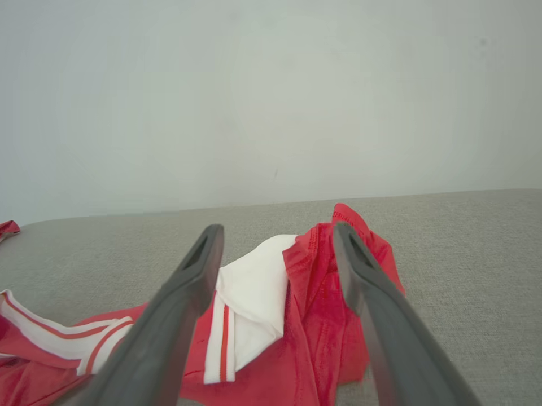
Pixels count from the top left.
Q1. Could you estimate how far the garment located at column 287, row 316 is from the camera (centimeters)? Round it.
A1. From the lens, the garment located at column 287, row 316 is about 20 cm away.

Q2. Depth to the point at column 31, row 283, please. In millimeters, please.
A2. The point at column 31, row 283 appears at a camera distance of 348 mm.

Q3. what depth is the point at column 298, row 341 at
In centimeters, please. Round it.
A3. The point at column 298, row 341 lies at roughly 18 cm from the camera.

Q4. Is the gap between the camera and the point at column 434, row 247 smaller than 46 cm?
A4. yes

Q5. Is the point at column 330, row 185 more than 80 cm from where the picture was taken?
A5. no

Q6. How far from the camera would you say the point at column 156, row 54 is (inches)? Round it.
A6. Measured from the camera, the point at column 156, row 54 is 22 in away.

